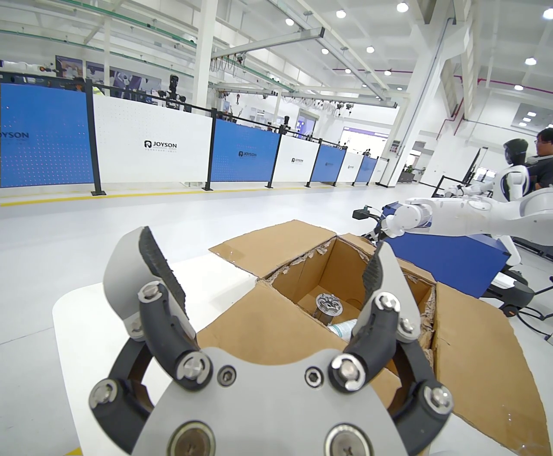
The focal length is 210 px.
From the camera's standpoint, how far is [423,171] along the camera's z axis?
9354 millimetres

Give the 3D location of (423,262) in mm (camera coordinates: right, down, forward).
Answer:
(886, 166, 1158)

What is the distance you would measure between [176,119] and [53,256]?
6.607 ft

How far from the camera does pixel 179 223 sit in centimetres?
214.5

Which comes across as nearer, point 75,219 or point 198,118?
point 75,219

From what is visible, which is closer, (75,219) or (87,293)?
(87,293)

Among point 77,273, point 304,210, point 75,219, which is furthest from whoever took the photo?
point 304,210

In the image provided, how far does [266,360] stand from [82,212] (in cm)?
246.9

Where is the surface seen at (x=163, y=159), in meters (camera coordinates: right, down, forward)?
(-1.371, -0.966, 2.634)

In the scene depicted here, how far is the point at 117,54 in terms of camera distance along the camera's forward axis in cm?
644.8

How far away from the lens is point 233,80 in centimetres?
779.7

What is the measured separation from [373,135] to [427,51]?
290.5 cm

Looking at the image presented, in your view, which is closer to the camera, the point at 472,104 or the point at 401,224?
the point at 401,224

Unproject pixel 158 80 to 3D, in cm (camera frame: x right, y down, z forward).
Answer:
(-424.4, -588.7, 758.2)

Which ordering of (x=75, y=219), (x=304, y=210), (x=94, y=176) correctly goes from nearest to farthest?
(x=75, y=219) < (x=94, y=176) < (x=304, y=210)

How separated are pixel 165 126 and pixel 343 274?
9.298 ft

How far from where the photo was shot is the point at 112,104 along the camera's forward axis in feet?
6.691

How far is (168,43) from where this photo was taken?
6862 mm

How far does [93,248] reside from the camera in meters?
1.495

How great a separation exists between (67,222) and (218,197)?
179.3 centimetres

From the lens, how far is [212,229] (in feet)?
7.201

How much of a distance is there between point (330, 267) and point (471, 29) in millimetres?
9171

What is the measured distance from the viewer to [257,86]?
7.725 meters
